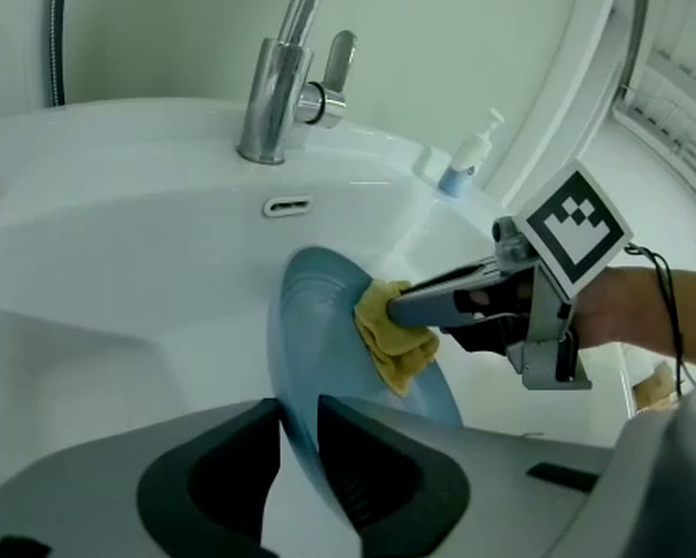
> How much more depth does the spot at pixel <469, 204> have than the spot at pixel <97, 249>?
Something like 34.7 centimeters.
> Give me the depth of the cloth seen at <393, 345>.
Somewhere near 21.8 centimeters.
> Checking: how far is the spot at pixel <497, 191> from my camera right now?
Its depth is about 115.7 centimeters.
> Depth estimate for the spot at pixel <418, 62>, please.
Depth: 46.3 centimeters.
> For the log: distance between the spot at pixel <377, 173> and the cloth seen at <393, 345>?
Somewhere around 22.3 centimeters.
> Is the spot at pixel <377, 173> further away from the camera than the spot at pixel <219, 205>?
yes
